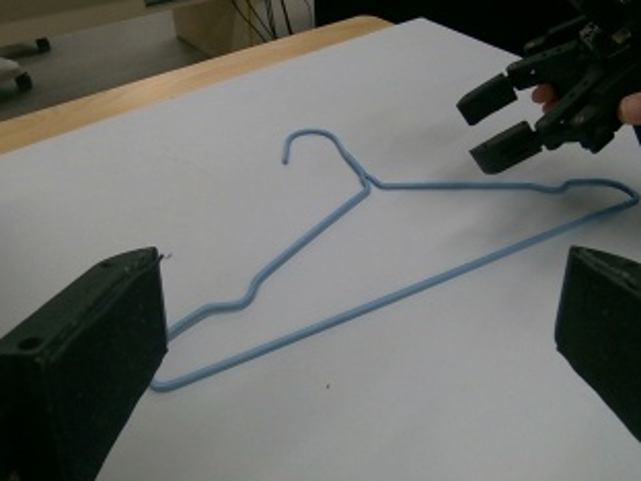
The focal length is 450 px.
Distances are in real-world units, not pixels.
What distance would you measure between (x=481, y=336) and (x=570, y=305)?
186 millimetres

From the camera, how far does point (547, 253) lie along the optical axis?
31.7 cm

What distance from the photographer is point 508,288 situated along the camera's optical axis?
0.960 feet

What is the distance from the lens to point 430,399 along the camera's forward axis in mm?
235

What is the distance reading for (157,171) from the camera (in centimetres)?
35.8

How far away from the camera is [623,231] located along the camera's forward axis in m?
0.339

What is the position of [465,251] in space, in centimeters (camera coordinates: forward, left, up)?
(31.5, -10.2, -0.8)

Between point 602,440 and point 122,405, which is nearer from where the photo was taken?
point 122,405

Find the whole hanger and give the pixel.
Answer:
(372,181)

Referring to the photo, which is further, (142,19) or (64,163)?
(142,19)

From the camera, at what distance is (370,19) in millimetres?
655

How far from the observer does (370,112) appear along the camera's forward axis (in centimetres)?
44.5

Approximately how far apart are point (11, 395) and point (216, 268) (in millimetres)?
235

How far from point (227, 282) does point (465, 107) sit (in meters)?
0.228

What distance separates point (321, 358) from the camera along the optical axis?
0.817ft

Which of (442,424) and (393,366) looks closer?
(442,424)

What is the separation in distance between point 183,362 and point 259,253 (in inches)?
3.53

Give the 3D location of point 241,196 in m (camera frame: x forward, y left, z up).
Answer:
(0.343, 0.061, 0.034)
